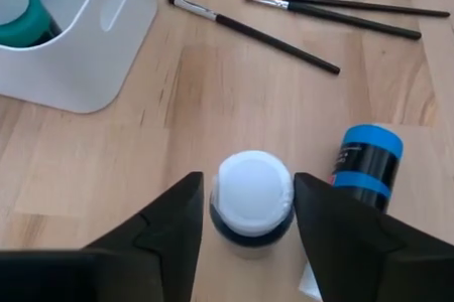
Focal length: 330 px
Was the camera aimed too far right to have the blue bottle @ <368, 160> centred? -> no
Suppose a robot must pull the blue bottle @ <368, 160>, not push it, so it lines up with the image centre. Which side of the blue bottle @ <368, 160> should the gripper hold, left or right? -> left
